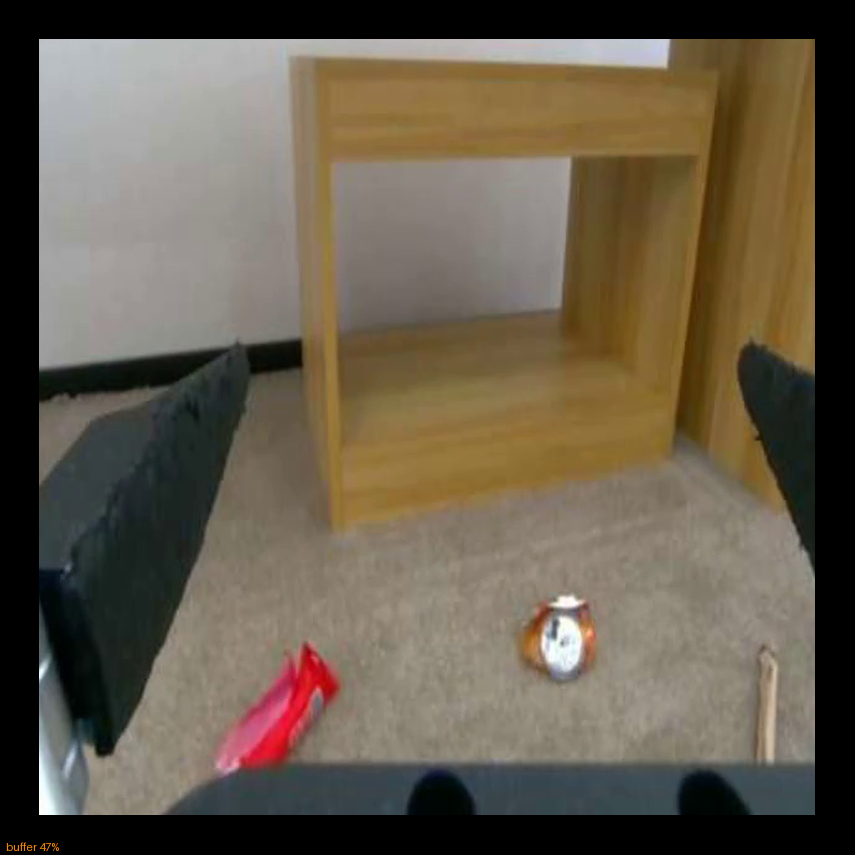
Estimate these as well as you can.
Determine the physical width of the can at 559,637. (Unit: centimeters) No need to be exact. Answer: 8 cm
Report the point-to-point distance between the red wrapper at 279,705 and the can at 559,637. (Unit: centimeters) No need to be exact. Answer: 31 cm
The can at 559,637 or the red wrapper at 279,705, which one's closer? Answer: the red wrapper
